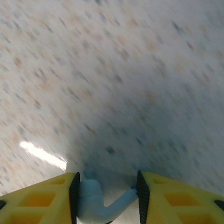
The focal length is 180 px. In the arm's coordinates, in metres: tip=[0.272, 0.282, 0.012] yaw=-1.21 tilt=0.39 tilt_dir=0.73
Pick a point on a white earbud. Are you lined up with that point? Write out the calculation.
White earbud: at (95, 204)
Going straight down, the gripper lands at: (109, 178)
Gap right in the image ≈ -0.004 m
Gap up in the image ≈ -0.006 m
Image right, in the arm's axes = (cos(yaw), sin(yaw)) = (cos(-1.21), sin(-1.21)) = (0.353, -0.936)
Image up, in the arm's axes = (-sin(yaw), cos(yaw)) = (0.936, 0.353)
Move = gap right × image right + gap up × image up = -0.004 × (0.353, -0.936) + (-0.006) × (0.936, 0.353) = (-0.007, 0.002) m
Target = tip + move = (0.272, 0.282) + (-0.007, 0.002) = (0.265, 0.284) m
Distance to move = √((-0.007)² + 0.002²) = 0.007 m
Lined up (within 0.02 m)? 0.007 < 0.02, so yes
